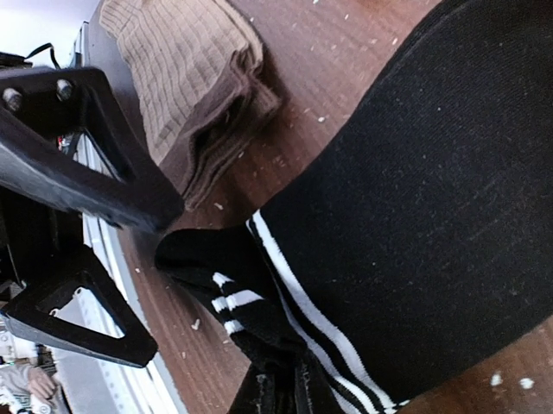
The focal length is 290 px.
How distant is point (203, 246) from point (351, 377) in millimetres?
66

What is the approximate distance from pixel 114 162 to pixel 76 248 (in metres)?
0.090

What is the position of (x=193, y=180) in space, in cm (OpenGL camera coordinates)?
(-3.8, 1.0, -12.2)

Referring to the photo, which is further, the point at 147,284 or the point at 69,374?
the point at 69,374

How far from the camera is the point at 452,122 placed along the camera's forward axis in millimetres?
64

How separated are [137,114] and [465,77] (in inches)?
7.33

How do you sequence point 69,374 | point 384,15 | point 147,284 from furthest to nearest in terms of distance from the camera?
1. point 69,374
2. point 147,284
3. point 384,15

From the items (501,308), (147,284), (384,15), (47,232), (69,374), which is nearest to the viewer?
(501,308)

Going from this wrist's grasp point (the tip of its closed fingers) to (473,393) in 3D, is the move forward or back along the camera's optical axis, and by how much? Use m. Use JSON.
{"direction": "back", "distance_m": 0.031}

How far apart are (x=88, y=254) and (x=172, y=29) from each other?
13.9cm

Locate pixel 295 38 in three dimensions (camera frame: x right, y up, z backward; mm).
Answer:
(6, 65, -102)

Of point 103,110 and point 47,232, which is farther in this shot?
point 47,232

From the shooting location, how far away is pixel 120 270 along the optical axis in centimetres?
18.7

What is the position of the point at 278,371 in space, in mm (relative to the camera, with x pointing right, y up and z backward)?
(-1, -48, -76)

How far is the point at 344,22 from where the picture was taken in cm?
9.0

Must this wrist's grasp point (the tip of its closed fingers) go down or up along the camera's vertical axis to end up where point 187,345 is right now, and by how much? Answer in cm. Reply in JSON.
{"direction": "down", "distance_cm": 1.9}

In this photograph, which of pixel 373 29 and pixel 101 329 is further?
pixel 101 329

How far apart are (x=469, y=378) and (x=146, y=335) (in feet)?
0.415

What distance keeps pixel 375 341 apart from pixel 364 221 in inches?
1.39

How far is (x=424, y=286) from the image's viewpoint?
2.68 inches

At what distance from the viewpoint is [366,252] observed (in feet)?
0.257

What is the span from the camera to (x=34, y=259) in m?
0.110

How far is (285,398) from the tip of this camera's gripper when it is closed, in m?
0.021

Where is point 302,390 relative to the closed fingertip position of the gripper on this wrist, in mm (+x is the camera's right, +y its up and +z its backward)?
(4, 5, 25)

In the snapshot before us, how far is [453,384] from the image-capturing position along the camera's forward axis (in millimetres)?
65

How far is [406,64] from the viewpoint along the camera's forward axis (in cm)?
7.0

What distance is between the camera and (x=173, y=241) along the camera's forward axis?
0.102 m
